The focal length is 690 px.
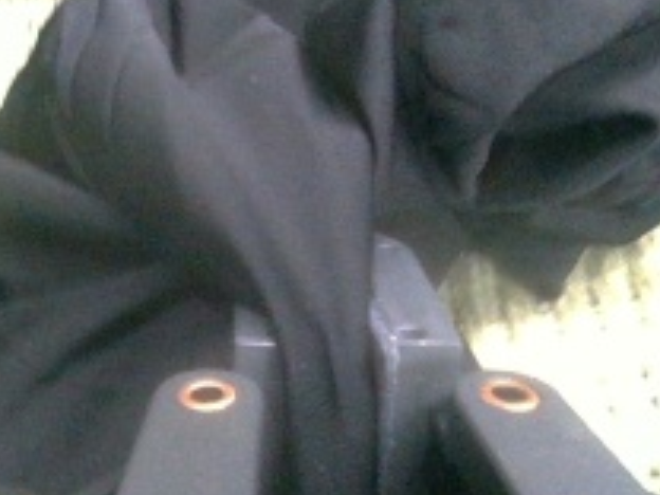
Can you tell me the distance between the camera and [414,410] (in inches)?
3.24

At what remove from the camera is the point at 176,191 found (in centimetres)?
9.0

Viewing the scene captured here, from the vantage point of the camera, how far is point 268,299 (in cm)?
8.7

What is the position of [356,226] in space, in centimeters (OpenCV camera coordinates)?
(0.3, -0.3, 9.2)

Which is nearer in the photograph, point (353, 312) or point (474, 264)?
point (353, 312)

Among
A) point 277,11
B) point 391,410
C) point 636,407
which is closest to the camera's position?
point 391,410

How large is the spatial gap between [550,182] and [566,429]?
0.254ft

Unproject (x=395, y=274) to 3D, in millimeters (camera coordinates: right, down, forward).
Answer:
(9, 4, 98)

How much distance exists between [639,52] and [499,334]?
87 millimetres

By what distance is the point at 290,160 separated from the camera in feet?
0.30

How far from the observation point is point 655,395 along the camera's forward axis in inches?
7.45

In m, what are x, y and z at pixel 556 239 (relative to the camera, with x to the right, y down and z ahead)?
(0.057, -0.002, 0.183)

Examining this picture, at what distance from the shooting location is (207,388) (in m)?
0.07

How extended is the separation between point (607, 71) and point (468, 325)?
8.4 cm

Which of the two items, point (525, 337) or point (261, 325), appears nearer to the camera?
point (261, 325)

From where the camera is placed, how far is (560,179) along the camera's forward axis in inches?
5.42

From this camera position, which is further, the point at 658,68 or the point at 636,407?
the point at 636,407

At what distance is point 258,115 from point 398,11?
2.8cm

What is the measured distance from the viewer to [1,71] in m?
0.19

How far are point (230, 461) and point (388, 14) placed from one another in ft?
0.22

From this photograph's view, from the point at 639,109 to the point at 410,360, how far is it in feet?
0.23

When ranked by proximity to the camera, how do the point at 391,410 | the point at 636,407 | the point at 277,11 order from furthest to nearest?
the point at 636,407 → the point at 277,11 → the point at 391,410

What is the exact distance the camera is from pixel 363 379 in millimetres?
86
